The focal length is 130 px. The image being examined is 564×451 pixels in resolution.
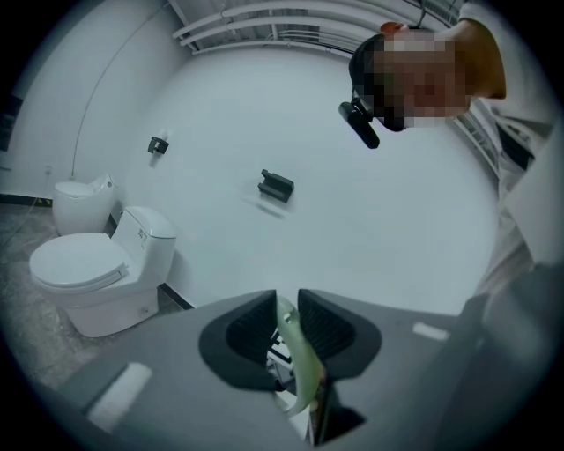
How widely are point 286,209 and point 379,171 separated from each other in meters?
0.609

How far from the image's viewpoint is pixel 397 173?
0.652 metres

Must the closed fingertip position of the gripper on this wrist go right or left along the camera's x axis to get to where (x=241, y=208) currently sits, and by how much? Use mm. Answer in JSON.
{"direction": "left", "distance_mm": 260}

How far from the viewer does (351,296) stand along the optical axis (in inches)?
26.31

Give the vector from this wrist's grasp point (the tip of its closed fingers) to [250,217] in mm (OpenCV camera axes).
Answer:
(-200, -101, 626)

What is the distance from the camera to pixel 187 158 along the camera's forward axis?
796mm

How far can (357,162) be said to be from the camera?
68.0 cm

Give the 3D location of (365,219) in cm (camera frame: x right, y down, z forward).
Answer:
(44.9, -3.2, 67.1)

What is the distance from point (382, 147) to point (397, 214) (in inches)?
17.30

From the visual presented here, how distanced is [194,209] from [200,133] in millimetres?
596

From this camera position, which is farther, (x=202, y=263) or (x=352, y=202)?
(x=202, y=263)

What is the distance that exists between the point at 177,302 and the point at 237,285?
59.6 centimetres

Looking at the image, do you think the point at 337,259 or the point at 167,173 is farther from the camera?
the point at 167,173

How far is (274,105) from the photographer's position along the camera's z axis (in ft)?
2.410

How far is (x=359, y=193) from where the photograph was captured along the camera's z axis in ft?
2.222

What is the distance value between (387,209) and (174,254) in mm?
1432

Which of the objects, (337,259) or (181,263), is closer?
(337,259)

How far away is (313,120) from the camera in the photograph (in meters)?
0.708

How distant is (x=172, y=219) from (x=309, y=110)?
1.227 metres

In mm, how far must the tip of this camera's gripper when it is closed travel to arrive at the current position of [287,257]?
613

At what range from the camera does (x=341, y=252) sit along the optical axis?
68.1 cm

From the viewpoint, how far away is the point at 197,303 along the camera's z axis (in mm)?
765

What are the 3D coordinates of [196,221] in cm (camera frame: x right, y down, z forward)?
(-57.8, -2.6, 77.3)

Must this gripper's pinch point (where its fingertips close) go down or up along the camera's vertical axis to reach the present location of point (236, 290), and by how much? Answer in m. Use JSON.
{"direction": "down", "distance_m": 0.344}

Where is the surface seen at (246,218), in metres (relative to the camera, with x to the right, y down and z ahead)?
(-0.218, -0.037, 0.738)
